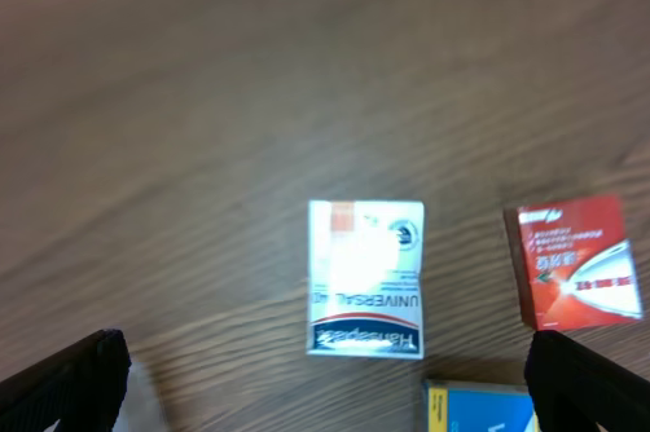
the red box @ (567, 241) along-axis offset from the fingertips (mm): 181
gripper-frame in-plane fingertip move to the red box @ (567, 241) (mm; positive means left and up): [-170, -75]
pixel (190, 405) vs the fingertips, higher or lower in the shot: lower
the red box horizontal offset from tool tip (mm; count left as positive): -170
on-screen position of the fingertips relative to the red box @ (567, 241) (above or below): below
